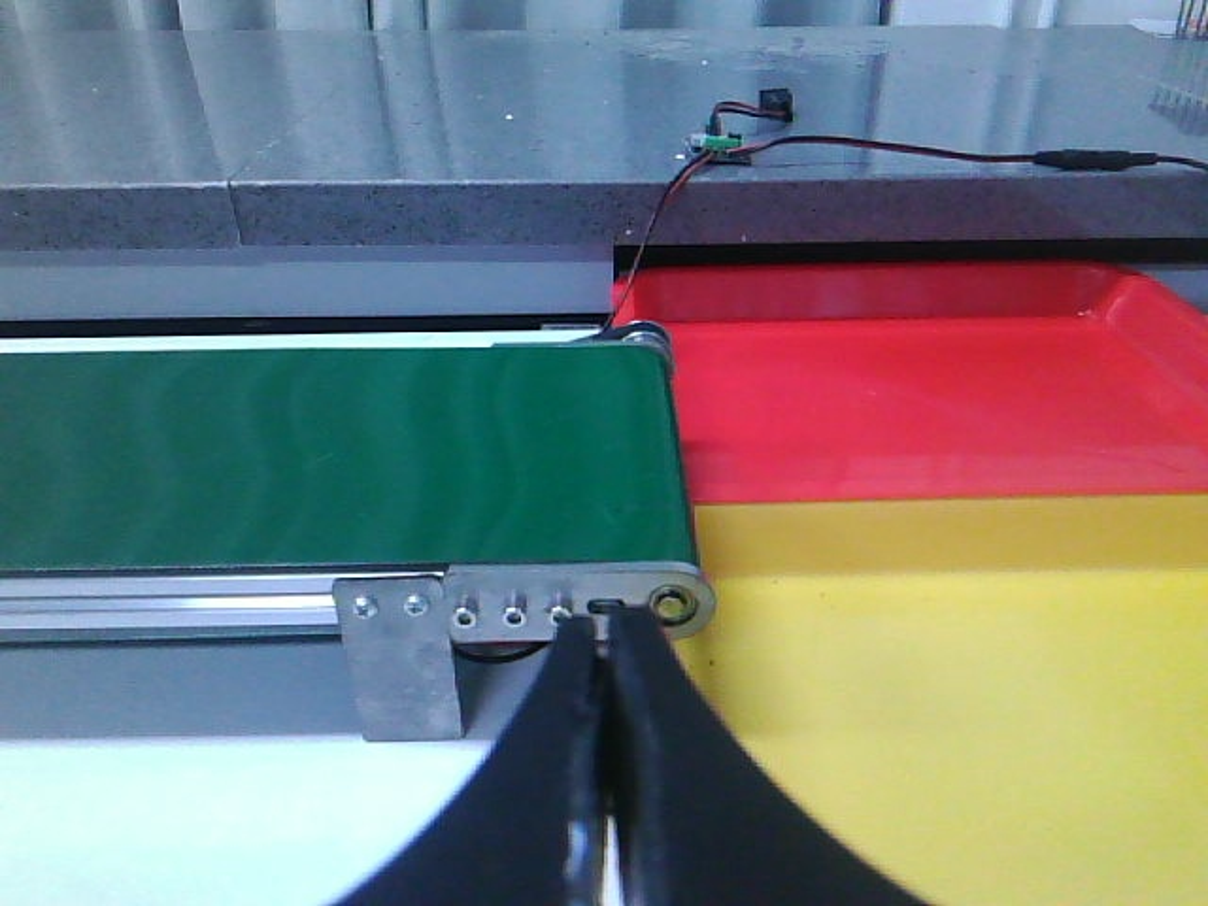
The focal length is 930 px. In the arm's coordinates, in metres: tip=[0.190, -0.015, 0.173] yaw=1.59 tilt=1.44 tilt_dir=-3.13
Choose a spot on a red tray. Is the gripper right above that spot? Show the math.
Red tray: at (861, 382)
Spot straight below the gripper: below the image
Gap right in the image ≈ 0.140 m
Gap up in the image ≈ 0.383 m
Image right, in the arm's axes = (cos(yaw), sin(yaw)) = (cos(1.59), sin(1.59)) = (-0.019, 1.000)
Image up, in the arm's axes = (-sin(yaw), cos(yaw)) = (-1.000, -0.019)
Move = gap right * image right + gap up * image up = 0.140 * (-0.019, 1.000) + 0.383 * (-1.000, -0.019) = (-0.386, 0.133) m
Target = tip + move = (0.190, -0.015) + (-0.386, 0.133) = (-0.196, 0.118) m
Length of the move = sqrt((-0.386)^2 + 0.133^2) = 0.408 m
Lined up (within 0.02 m)? 0.408 >= 0.02, so no
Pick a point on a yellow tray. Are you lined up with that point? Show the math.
Yellow tray: at (967, 678)
Spot straight below the gripper: below the image
Gap right in the image ≈ 0.123 m
Gap up in the image ≈ 0.163 m
Image right, in the arm's axes = (cos(yaw), sin(yaw)) = (cos(1.59), sin(1.59)) = (-0.019, 1.000)
Image up, in the arm's axes = (-sin(yaw), cos(yaw)) = (-1.000, -0.019)
Move = gap right * image right + gap up * image up = 0.123 * (-0.019, 1.000) + 0.163 * (-1.000, -0.019) = (-0.165, 0.120) m
Target = tip + move = (0.190, -0.015) + (-0.165, 0.120) = (0.025, 0.105) m
Length of the move = sqrt((-0.165)^2 + 0.120^2) = 0.204 m
Lined up (within 0.02 m)? 0.204 >= 0.02, so no
